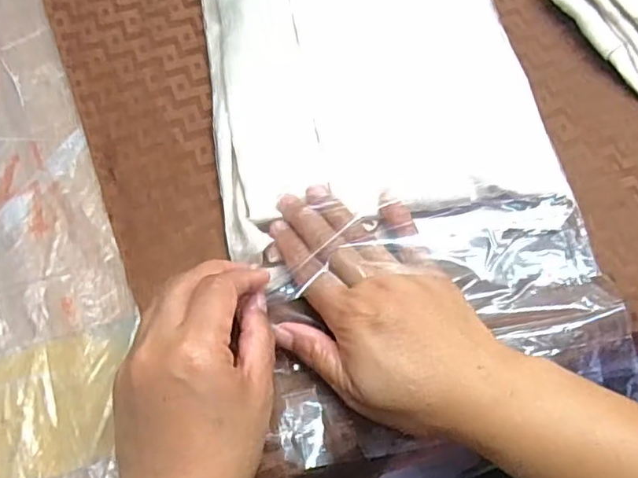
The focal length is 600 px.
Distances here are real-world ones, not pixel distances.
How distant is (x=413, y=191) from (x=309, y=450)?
15.8 cm

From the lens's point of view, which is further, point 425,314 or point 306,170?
point 306,170

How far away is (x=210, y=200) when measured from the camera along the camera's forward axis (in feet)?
1.22

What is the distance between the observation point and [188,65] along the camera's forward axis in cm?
41.3

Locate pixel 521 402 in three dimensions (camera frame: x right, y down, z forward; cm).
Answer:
(9.2, 7.4, 26.5)

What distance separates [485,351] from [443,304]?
0.03 metres

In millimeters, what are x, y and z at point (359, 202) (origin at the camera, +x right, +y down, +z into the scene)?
(24, -22, 352)

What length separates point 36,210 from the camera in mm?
369

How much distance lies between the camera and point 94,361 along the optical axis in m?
0.33

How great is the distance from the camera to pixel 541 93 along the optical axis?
412 millimetres

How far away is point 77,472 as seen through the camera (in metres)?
0.30

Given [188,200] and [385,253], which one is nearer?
[385,253]

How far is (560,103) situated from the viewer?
40.7cm

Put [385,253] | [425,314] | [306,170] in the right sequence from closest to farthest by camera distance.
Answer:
[425,314] → [385,253] → [306,170]

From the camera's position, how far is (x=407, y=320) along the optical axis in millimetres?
290

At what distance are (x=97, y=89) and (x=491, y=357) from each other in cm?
29.9

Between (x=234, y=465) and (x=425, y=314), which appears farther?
(x=425, y=314)

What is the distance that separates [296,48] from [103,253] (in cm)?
17.2

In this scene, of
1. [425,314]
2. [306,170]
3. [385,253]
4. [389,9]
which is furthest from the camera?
[389,9]

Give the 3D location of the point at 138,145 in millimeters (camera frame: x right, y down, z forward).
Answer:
(-112, -59, 384)

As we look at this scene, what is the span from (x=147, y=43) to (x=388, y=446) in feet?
1.01

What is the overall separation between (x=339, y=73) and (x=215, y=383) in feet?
0.70

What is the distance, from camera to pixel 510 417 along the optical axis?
0.864 ft
